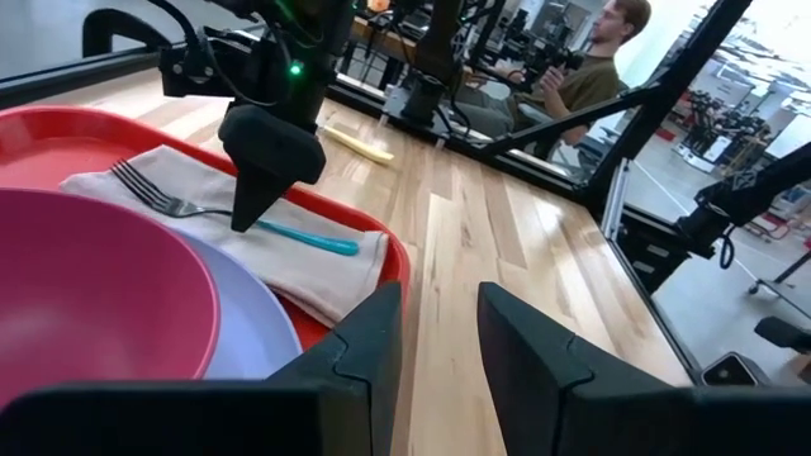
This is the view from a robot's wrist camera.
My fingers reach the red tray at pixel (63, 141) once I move 32 cm left, 1 cm up and 27 cm forward.
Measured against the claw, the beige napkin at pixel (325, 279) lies left.
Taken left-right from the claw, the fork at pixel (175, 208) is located 20 cm left.
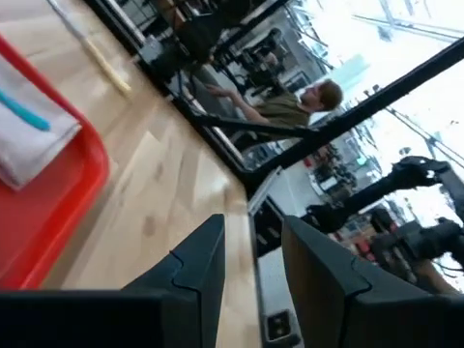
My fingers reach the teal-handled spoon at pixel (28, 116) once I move 21 cm left, 1 cm up and 22 cm forward.
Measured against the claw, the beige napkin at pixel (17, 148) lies left.
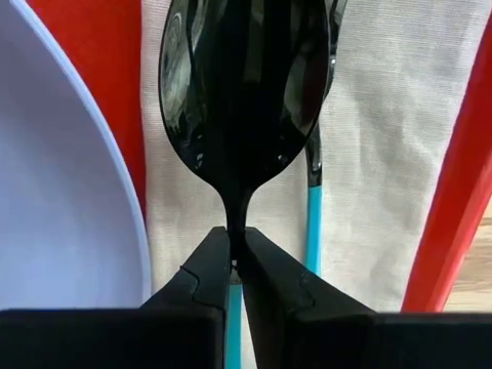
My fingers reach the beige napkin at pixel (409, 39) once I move 6 cm right, 6 cm up and 3 cm forward.
